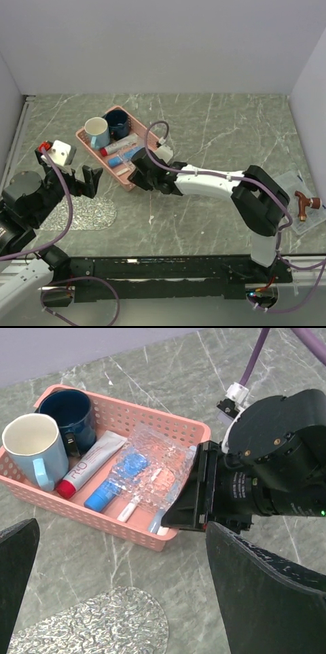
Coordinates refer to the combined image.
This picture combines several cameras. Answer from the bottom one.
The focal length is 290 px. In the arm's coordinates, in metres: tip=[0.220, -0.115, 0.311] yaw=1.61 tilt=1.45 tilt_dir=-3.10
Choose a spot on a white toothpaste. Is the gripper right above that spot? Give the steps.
White toothpaste: at (94, 460)
Where the gripper would land: (127, 620)
Error right in the image ≈ -0.062 m
Error up in the image ≈ 0.252 m
Image right, in the arm's axes = (cos(yaw), sin(yaw)) = (cos(1.61), sin(1.61)) = (-0.039, 0.999)
Image up, in the arm's axes = (-sin(yaw), cos(yaw)) = (-0.999, -0.039)
Move = error right × image right + error up × image up = -0.062 × (-0.039, 0.999) + 0.252 × (-0.999, -0.039) = (-0.249, -0.072) m
Goal = tip + move = (0.220, -0.115) + (-0.249, -0.072) = (-0.029, -0.187) m
Length of the move = √((-0.249)² + (-0.072)²) = 0.259 m
Lined up (within 0.02 m)? 0.259 ≥ 0.02, so no
